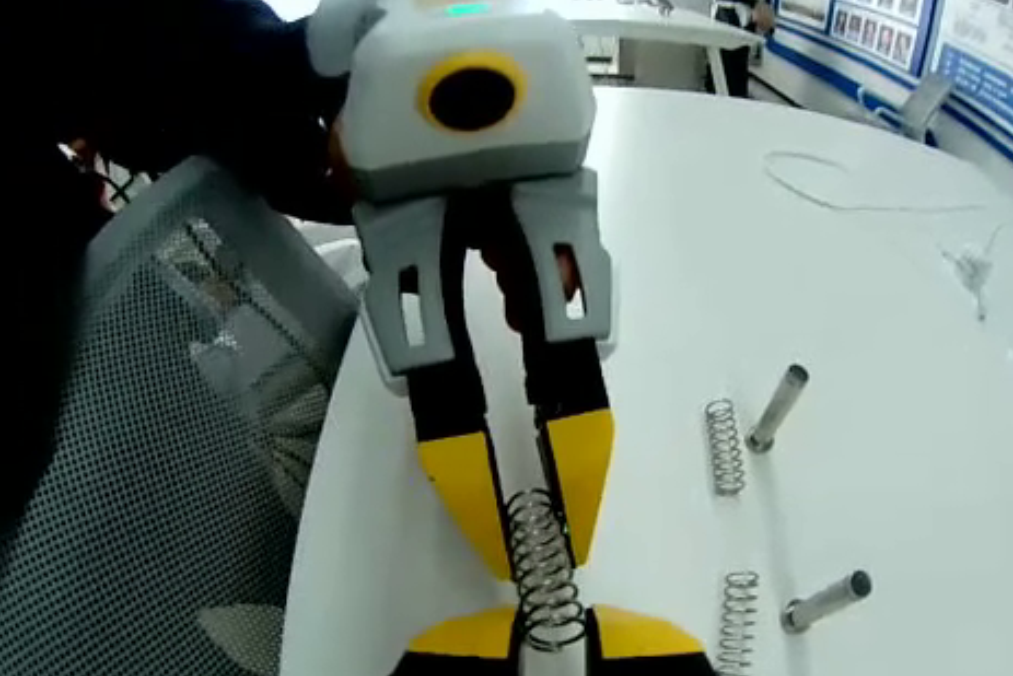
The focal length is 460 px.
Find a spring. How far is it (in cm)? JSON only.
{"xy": [541, 561], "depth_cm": 13.3}
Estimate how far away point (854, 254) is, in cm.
35.9
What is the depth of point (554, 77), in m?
0.101
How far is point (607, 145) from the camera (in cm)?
48.7
